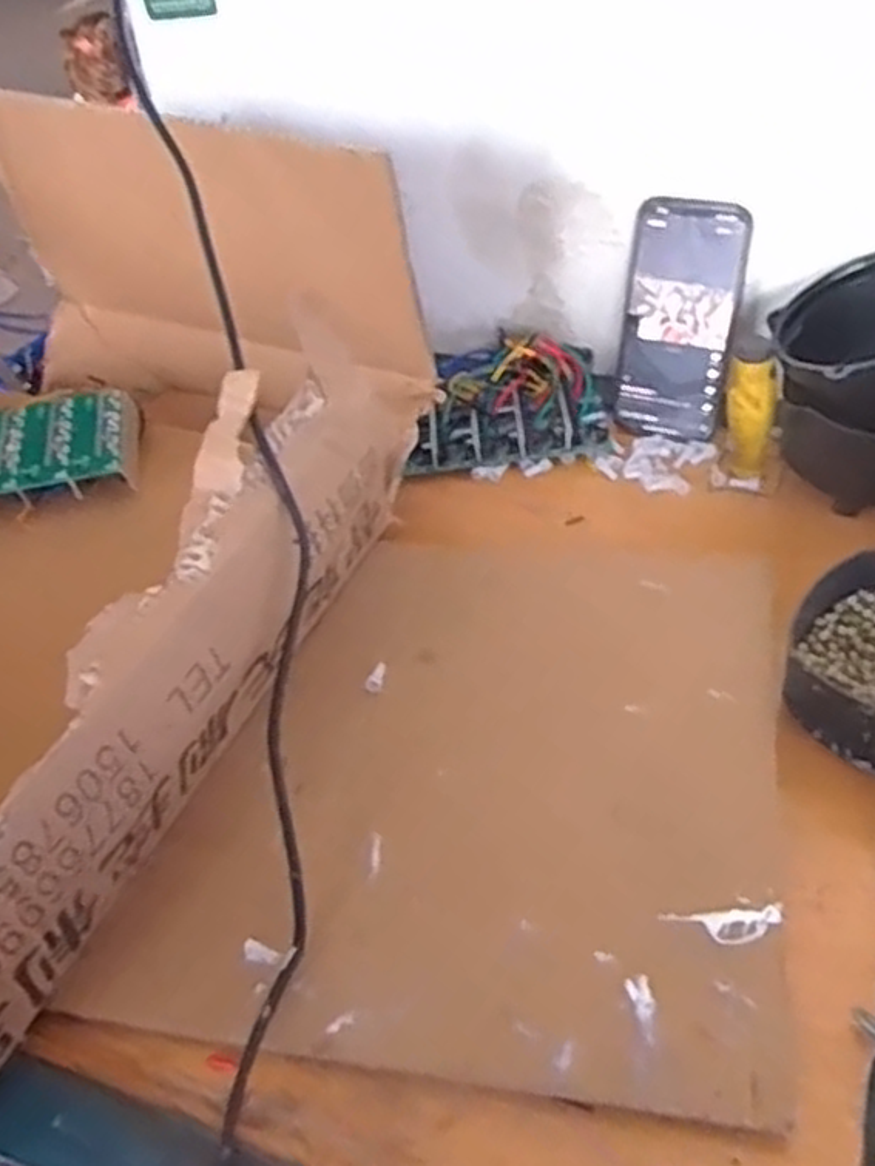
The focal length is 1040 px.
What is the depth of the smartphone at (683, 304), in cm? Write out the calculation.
Edge pixels: (698, 199), (660, 438)
Real size across the line of sight ≈ 17.1 cm
Apparent size = sqrt((698 - 660)^2 + (438 - 199)^2) = 242 px
Distance = focal length * real size / apparent size = 1040 * 17.1 / 242 = 73.5 cm
